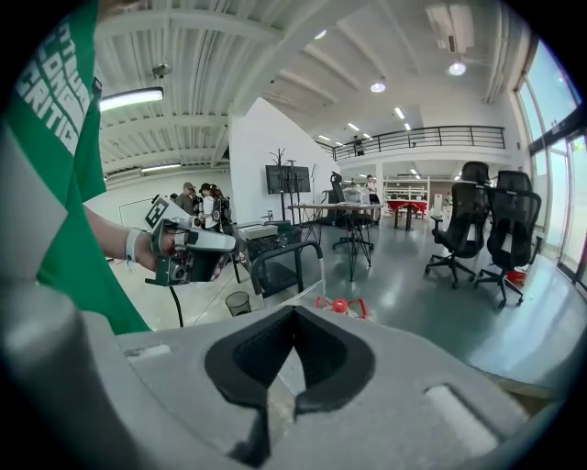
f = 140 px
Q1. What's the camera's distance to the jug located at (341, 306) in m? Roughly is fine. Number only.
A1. 0.5

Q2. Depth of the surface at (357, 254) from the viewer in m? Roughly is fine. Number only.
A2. 1.9

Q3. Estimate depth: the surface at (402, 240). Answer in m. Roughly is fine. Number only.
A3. 2.3

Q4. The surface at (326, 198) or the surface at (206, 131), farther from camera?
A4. surface at (326, 198)

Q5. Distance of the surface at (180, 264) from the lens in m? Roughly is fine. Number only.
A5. 0.2

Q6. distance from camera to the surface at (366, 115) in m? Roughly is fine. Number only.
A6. 4.8

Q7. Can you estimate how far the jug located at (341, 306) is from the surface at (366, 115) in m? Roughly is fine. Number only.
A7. 8.0

